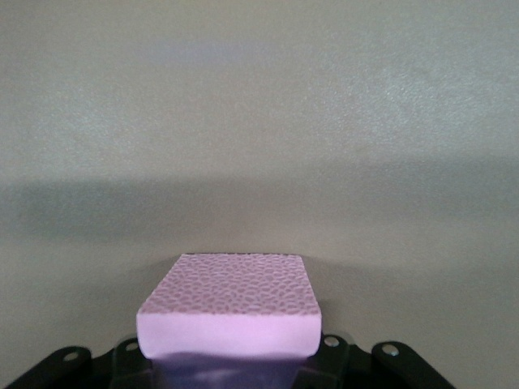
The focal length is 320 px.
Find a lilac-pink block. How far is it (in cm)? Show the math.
Pixel: (231, 305)
Endpoints: (141, 306), (318, 306)
Apparent span = 318 − 141 = 177 px
True span ≈ 5.9 cm
Distance from the camera = focal length × true span / apparent span = 320 × 5.9 / 177 = 10.7 cm
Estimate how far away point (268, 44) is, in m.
0.147
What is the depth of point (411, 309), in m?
0.162
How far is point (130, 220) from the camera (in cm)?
15.7
